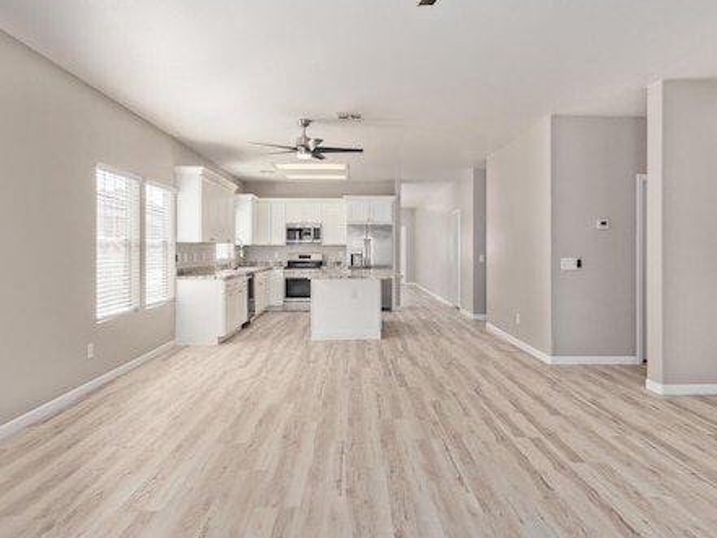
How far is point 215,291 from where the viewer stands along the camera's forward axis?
660cm

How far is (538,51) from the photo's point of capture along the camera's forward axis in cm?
351

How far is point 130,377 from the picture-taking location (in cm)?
499

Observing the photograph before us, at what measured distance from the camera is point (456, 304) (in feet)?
34.1

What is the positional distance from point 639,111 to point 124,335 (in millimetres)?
5984

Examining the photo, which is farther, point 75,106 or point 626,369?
point 626,369

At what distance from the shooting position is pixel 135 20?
3.10m

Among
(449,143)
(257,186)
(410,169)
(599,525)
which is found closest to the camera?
(599,525)

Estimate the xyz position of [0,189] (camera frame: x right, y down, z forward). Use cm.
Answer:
(-242, -55, 337)

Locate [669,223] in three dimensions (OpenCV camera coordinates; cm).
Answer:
(277, -41, 419)

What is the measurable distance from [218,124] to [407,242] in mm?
10945

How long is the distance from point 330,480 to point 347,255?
7.57 m

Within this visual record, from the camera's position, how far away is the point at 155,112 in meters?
5.29

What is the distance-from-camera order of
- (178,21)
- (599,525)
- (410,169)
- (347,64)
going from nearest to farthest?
(599,525)
(178,21)
(347,64)
(410,169)

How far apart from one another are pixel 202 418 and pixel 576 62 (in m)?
4.03

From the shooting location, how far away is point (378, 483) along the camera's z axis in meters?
2.70

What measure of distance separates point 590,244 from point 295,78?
3.63 m

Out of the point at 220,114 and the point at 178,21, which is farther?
the point at 220,114

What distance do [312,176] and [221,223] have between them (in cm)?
181

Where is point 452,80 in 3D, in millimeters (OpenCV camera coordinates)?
(826, -1647, 4125)

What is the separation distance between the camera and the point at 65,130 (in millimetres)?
4095

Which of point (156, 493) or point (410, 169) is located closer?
point (156, 493)

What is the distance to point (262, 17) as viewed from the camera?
3.02 meters
